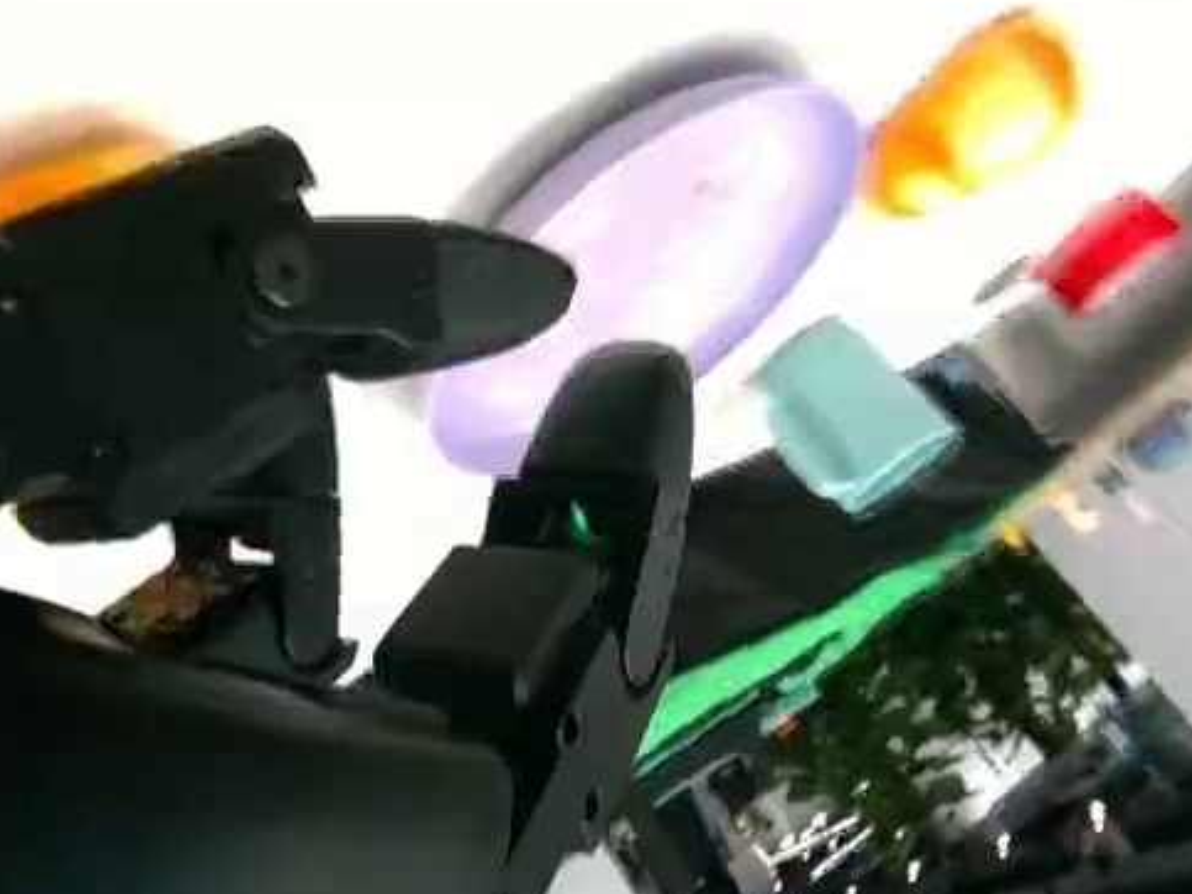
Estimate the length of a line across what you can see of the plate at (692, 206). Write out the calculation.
Actual size ≈ 18.1 cm
Edge pixels: (435, 445), (826, 90)
Size in pixels = sqrt((826 - 435)^2 + (445 - 90)^2) = 528 px
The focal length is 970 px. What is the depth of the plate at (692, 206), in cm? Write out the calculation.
Depth = focal length * actual size / size in pixels = 970 * 18.1 / 528 = 33.3 cm
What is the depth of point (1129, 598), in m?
2.453
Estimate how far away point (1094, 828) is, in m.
4.429
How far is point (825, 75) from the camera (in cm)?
34.7
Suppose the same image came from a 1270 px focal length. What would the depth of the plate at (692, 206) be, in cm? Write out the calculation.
Depth = focal length * actual size / size in pixels = 1270 * 18.1 / 528 = 43.5 cm
